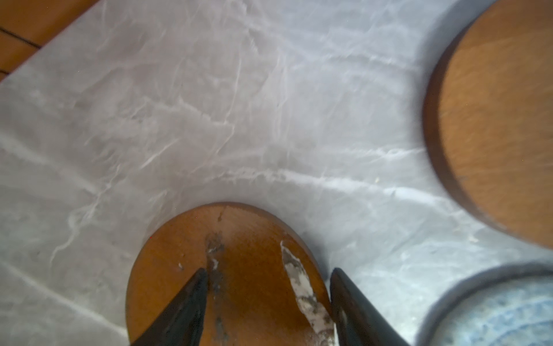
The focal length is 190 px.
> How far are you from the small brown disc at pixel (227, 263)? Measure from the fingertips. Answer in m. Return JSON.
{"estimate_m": 0.02}
